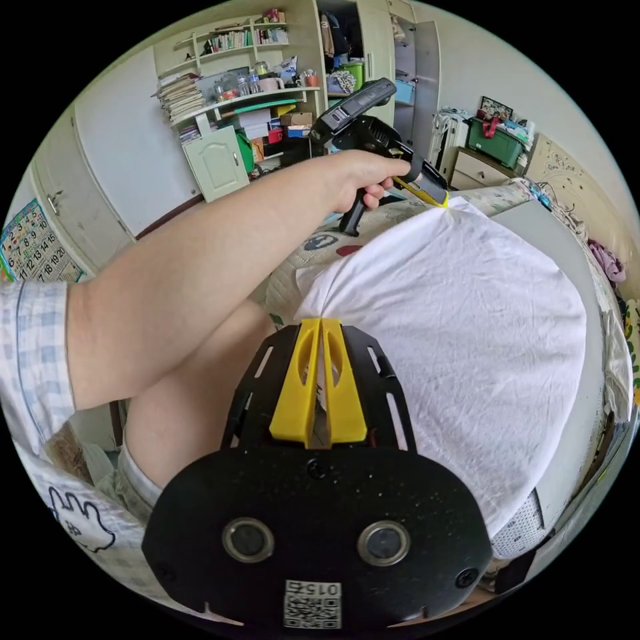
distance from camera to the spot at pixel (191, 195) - 1.65 metres
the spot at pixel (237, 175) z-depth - 1.31 metres
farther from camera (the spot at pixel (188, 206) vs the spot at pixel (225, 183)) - The spot at pixel (188, 206)
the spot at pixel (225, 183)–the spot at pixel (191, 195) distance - 0.82 metres
